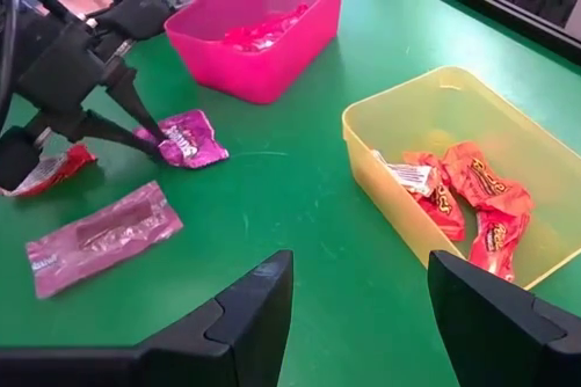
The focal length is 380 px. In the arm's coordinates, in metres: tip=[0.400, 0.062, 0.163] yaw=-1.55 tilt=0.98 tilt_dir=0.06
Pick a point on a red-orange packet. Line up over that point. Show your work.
Red-orange packet: at (50, 172)
Where the gripper would land: (370, 383)
Error right in the image ≈ -0.277 m
Error up in the image ≈ 0.172 m
Image right, in the arm's axes = (cos(yaw), sin(yaw)) = (cos(-1.55), sin(-1.55)) = (0.021, -1.000)
Image up, in the arm's axes = (-sin(yaw), cos(yaw)) = (1.000, 0.021)
Move = error right × image right + error up × image up = -0.277 × (0.021, -1.000) + 0.172 × (1.000, 0.021) = (0.166, 0.281) m
Target = tip + move = (0.400, 0.062) + (0.166, 0.281) = (0.566, 0.343) m
Length of the move = √(0.166² + 0.281²) = 0.326 m
Lined up to begin with (within 0.02 m)? 0.326 ≥ 0.02, so no
